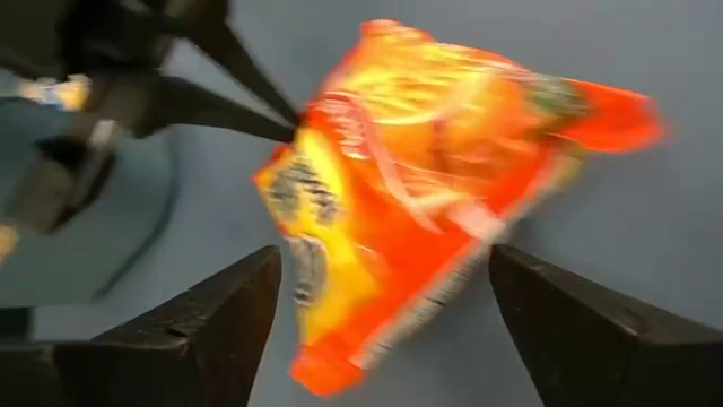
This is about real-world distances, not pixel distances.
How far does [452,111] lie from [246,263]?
8.5 centimetres

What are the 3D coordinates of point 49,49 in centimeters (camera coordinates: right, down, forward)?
(-10.5, -5.1, 12.3)

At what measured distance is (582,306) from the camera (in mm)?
69

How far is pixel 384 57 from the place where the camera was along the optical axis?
0.499ft

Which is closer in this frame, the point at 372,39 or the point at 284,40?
the point at 372,39

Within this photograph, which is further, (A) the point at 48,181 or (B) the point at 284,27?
(B) the point at 284,27

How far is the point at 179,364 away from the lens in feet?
0.183

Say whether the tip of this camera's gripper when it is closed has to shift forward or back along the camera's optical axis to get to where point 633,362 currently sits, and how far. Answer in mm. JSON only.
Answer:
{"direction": "back", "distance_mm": 50}

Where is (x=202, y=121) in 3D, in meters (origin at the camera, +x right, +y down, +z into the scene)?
(-0.071, -0.036, 0.166)

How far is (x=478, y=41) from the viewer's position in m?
0.169

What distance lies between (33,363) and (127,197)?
0.258 metres

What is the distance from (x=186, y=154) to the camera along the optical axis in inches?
11.59

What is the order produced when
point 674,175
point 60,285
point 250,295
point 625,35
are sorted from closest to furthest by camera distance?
point 250,295
point 674,175
point 625,35
point 60,285

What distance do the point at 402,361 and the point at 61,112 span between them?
261mm

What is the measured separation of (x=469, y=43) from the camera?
17.1 centimetres

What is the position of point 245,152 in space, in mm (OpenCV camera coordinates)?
(-76, -33, 248)

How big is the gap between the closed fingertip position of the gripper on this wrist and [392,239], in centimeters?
2.0

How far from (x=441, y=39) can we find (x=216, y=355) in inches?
6.75

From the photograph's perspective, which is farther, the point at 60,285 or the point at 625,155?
the point at 60,285

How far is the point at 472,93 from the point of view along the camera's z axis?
126 mm

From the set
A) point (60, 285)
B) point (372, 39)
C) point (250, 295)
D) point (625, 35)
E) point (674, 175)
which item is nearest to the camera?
point (250, 295)

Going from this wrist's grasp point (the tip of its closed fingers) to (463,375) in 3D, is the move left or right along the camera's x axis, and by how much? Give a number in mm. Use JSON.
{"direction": "right", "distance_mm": 26}

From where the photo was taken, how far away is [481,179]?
121 millimetres

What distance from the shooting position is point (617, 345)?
2.44 inches

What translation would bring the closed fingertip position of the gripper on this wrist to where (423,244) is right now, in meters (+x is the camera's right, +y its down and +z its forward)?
(0.011, -0.004, 0.013)

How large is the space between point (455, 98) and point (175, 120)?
0.383 ft

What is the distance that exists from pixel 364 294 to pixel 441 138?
0.198 feet
